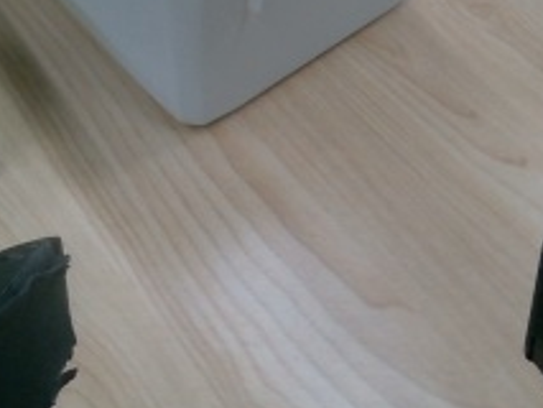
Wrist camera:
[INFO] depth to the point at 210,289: 8.8in
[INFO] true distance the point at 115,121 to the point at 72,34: 2.3in
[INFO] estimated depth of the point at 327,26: 10.3in
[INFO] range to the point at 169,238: 9.2in
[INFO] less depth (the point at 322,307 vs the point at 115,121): The point at 322,307
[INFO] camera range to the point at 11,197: 9.3in
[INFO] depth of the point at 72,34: 11.1in
